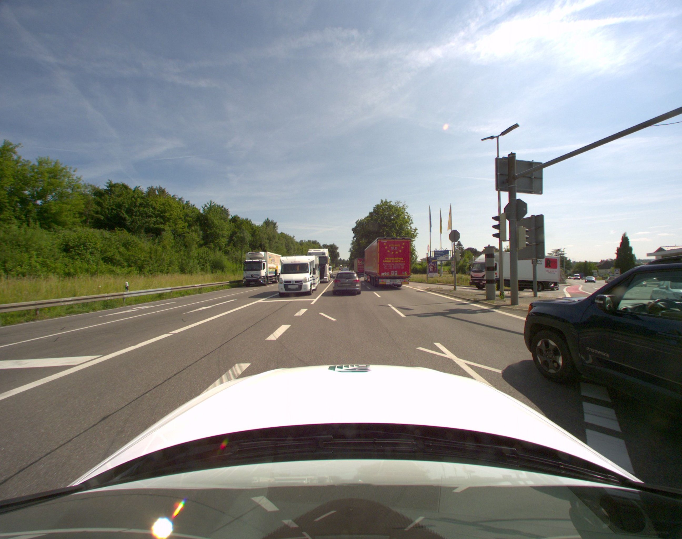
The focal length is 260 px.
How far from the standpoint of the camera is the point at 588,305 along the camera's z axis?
3.17 m

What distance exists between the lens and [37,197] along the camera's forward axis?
27.7 metres

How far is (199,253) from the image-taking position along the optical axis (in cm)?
4324

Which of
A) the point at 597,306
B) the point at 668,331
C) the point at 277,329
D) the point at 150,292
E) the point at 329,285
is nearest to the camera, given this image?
the point at 668,331

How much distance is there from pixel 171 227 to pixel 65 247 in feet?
56.7

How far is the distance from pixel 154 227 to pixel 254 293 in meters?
31.9

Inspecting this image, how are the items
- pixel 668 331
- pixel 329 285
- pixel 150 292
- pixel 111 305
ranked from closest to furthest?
1. pixel 668 331
2. pixel 111 305
3. pixel 150 292
4. pixel 329 285

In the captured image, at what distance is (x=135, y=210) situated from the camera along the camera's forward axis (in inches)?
1482

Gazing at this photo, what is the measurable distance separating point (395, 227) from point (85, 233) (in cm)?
5104

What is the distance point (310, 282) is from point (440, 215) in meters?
34.2

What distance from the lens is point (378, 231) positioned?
58.3m

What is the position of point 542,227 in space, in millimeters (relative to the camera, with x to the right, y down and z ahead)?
(12343, -2505, 15991)

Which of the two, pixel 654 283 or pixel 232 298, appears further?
pixel 232 298

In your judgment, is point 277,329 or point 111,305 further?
point 111,305

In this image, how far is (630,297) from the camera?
255cm

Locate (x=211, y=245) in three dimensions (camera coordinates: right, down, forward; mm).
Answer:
(-25586, -4167, 48605)

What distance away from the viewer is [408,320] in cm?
761

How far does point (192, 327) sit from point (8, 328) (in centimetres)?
749

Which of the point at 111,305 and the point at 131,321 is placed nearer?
the point at 131,321

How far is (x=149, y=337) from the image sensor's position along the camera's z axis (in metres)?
6.50

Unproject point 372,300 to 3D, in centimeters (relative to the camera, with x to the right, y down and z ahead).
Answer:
(136, 162, 1283)

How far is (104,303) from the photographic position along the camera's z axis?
13466 millimetres

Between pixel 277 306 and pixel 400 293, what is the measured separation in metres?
8.60
